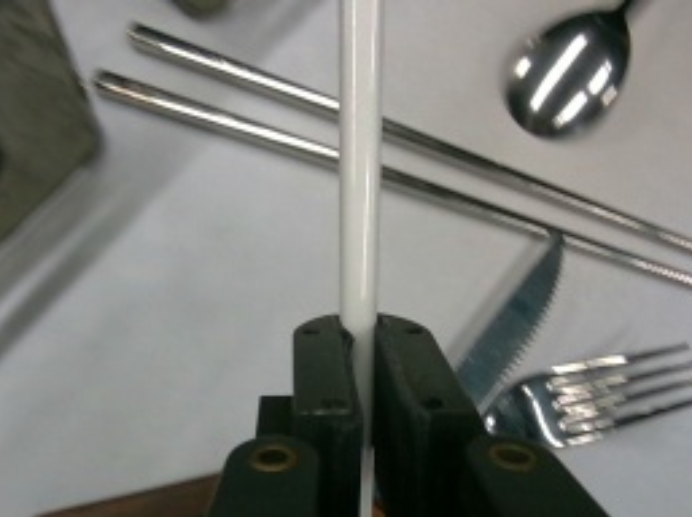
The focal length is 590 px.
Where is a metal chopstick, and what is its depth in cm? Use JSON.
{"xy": [152, 41], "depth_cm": 20.7}
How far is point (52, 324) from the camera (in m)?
0.183
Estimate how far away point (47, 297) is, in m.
0.185
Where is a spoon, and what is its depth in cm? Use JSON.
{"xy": [569, 68], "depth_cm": 21.1}
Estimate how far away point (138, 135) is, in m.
0.201
